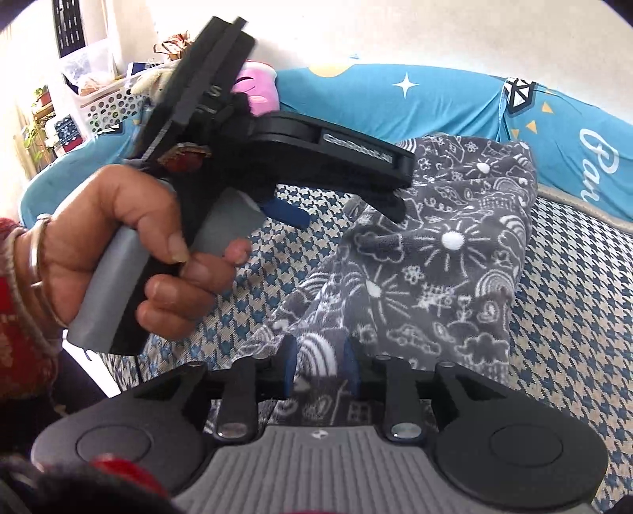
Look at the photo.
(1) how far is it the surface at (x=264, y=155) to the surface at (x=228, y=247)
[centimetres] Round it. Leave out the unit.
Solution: 6
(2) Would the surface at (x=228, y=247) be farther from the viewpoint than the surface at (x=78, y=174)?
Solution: No.
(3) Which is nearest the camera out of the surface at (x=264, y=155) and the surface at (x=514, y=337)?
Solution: surface at (x=264, y=155)
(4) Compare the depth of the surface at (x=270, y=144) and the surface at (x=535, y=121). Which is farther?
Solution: surface at (x=535, y=121)
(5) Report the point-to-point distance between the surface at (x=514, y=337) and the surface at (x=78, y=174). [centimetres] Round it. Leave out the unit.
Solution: 76
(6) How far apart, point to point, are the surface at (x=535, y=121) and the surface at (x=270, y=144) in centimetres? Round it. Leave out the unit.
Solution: 46
